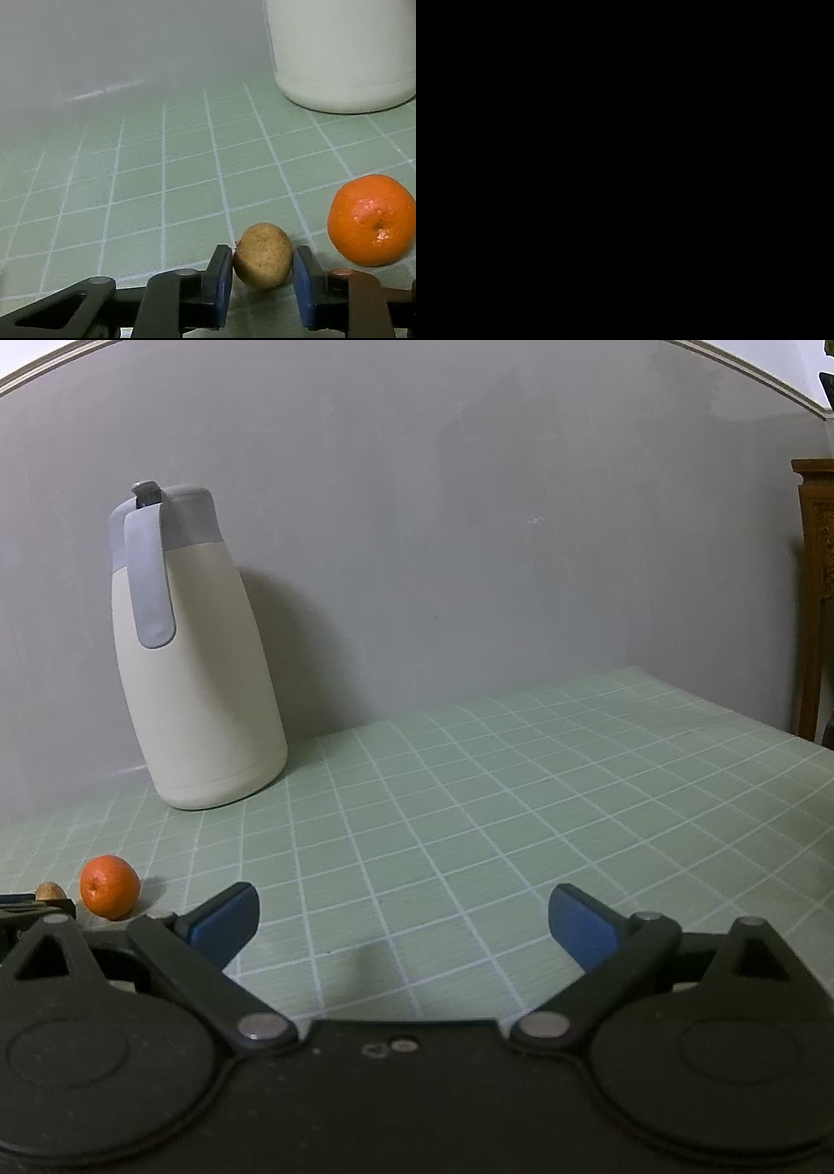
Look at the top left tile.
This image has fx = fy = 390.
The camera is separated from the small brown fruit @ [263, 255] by 141 mm.
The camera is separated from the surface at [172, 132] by 298 mm.
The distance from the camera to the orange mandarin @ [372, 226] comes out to 137 mm.
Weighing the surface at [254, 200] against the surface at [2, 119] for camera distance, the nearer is the surface at [254, 200].
